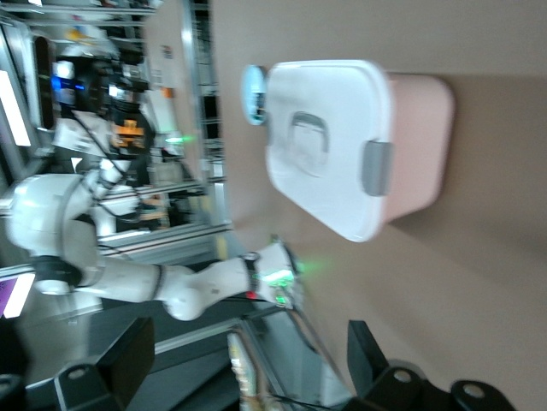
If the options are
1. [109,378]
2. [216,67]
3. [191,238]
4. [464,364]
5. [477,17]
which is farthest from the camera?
[191,238]

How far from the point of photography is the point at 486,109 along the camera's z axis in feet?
1.34

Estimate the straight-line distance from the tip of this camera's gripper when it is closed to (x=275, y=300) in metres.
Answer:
0.93

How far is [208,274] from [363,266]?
1.533 ft

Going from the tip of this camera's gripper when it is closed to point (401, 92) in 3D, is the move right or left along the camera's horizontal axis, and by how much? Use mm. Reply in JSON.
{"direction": "right", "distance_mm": 159}

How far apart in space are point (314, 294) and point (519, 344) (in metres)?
0.57

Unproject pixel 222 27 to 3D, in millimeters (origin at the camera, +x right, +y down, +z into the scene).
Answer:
(-203, -683, 1255)

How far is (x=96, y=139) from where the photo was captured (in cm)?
44.7

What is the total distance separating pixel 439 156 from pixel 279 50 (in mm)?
576

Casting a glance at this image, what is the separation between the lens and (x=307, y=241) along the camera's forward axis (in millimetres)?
935

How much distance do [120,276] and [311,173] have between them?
56.2 cm

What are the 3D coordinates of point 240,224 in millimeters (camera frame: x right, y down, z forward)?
(-162, 83, 1536)

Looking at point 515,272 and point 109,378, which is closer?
point 109,378

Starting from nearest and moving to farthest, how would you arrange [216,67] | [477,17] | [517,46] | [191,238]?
[517,46] < [477,17] < [216,67] < [191,238]

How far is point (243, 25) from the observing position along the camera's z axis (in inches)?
41.97

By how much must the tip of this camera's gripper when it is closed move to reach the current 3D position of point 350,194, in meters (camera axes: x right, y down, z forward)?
(0.112, -0.076, 0.280)

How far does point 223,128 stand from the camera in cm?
149.9

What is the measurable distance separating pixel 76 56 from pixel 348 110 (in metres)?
0.36

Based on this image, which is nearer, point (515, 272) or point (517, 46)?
point (517, 46)

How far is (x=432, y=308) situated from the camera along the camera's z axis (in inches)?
21.67

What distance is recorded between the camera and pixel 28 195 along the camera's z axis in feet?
1.79

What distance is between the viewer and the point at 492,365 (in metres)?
0.46

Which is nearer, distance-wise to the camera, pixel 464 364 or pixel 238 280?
pixel 464 364

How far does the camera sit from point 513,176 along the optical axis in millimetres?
393

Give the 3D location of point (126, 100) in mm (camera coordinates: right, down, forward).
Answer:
(-201, -143, 442)

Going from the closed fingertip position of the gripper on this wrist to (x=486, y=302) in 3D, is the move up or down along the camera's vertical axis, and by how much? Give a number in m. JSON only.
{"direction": "down", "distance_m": 0.073}

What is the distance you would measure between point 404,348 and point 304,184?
37.7 centimetres
